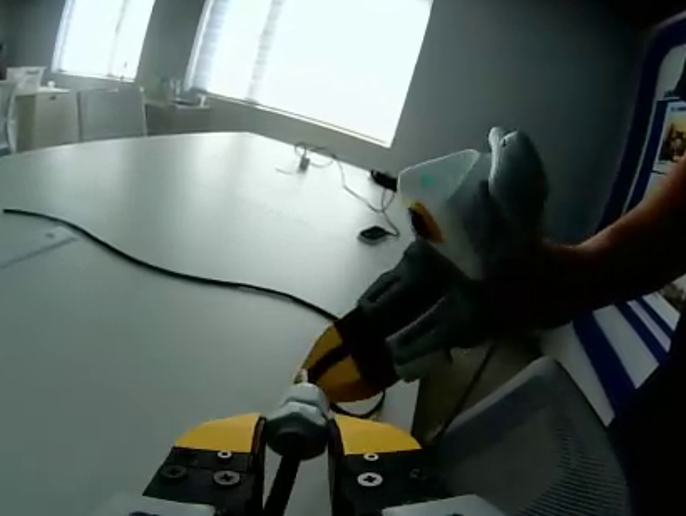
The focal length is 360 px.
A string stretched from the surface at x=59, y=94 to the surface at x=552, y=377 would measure 3.90 m.
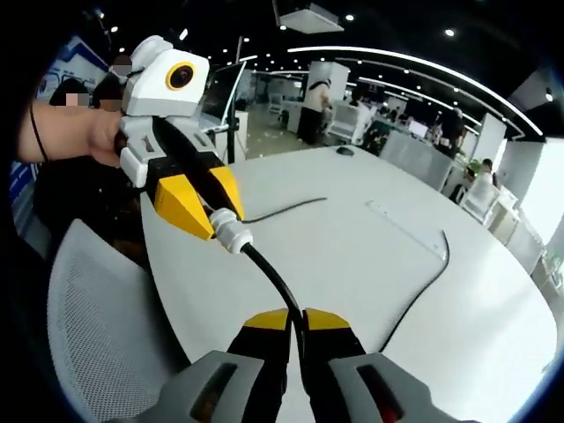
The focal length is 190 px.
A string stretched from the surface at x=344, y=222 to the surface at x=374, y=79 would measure 5.71 m.
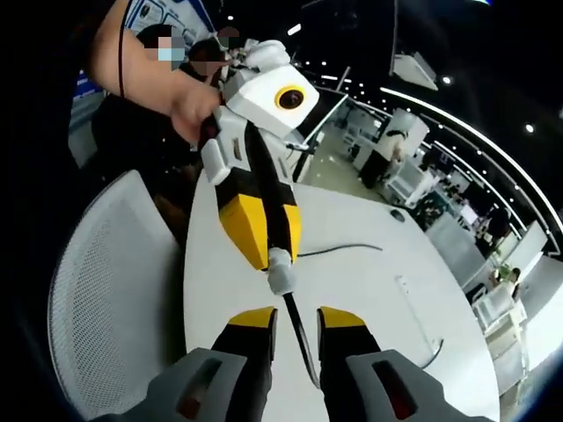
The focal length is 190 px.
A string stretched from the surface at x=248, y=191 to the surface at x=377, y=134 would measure 5.10 m.
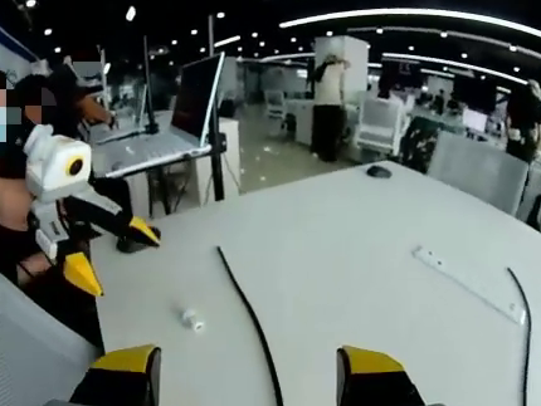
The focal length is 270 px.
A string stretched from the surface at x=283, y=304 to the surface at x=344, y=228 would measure 0.28 m.
